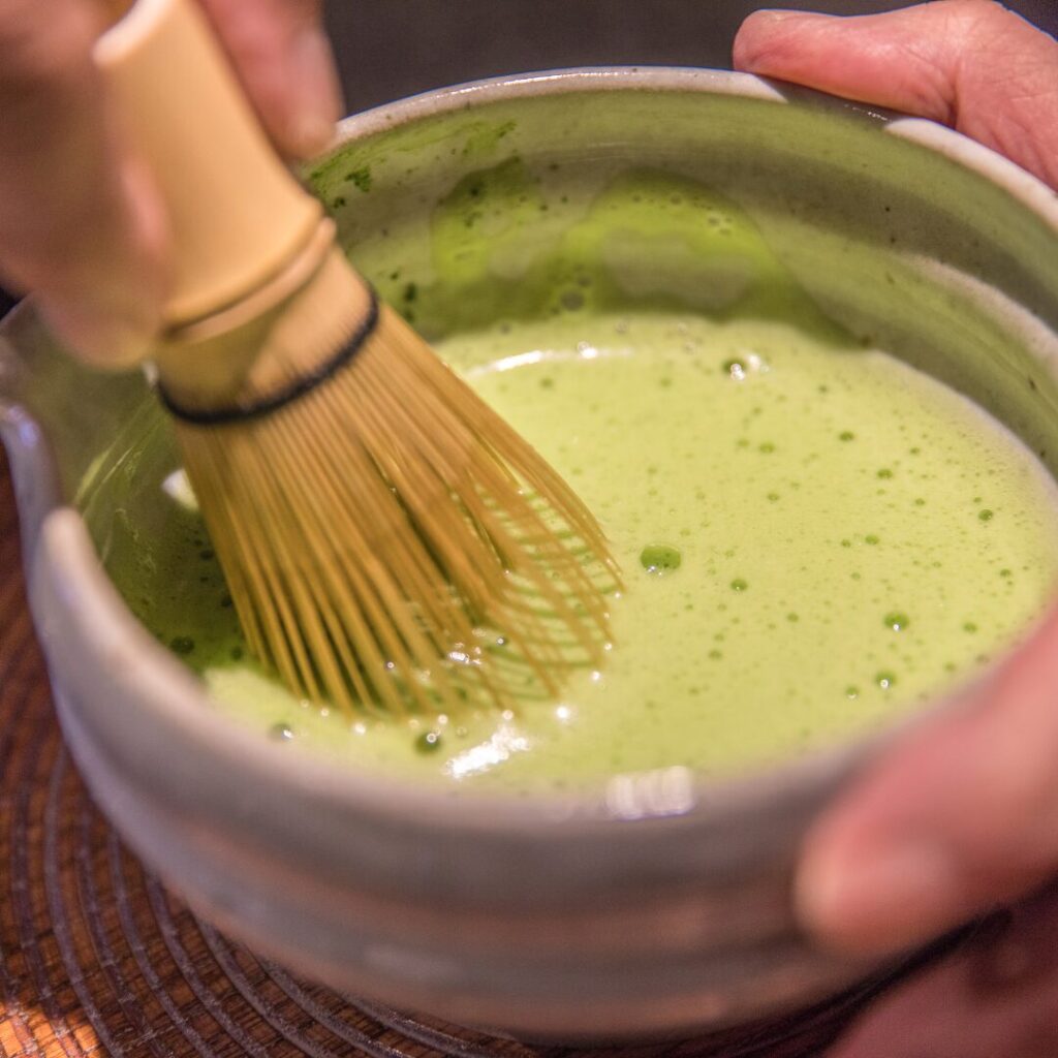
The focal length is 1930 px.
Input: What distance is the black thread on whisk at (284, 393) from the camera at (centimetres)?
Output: 26.3 cm
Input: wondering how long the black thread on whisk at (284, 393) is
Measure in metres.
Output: 0.030 m
